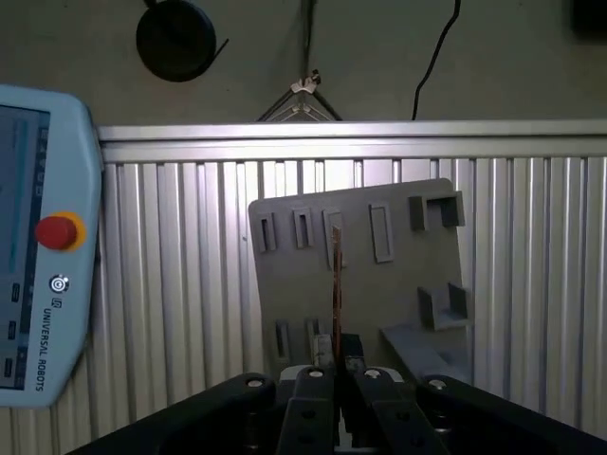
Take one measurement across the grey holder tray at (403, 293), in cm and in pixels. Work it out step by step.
True size ≈ 20.5 cm
Edges: (260, 299), (460, 278)
Apparent size = √((460 − 260)² + (299 − 278)²) = 201 px
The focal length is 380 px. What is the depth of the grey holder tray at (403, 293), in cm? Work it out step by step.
Depth = focal length × true size / apparent size = 380 × 20.5 / 201 = 38.8 cm
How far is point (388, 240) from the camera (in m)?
0.368
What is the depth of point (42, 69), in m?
1.136
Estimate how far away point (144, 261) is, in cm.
37.6
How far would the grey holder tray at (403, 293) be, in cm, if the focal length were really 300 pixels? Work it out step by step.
Depth = focal length × true size / apparent size = 300 × 20.5 / 201 = 30.6 cm
